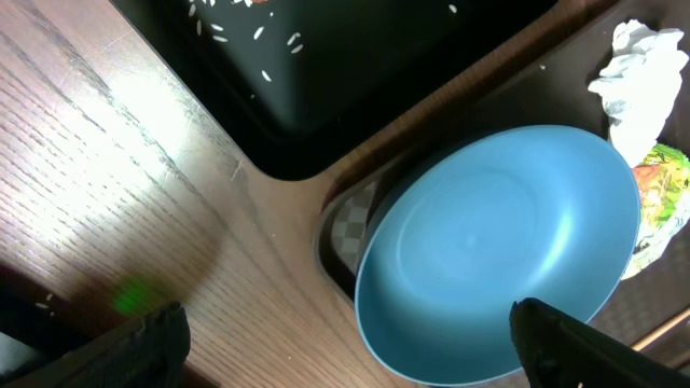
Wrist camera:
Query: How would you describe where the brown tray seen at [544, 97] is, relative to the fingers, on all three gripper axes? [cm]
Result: 13.4 cm right, 2.8 cm up and 17.0 cm forward.
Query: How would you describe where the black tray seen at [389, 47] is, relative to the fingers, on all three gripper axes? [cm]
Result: 2.5 cm right, 5.9 cm up and 14.7 cm forward.
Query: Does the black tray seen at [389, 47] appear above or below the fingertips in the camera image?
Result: Above.
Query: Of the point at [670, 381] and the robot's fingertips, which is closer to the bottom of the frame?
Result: The point at [670, 381].
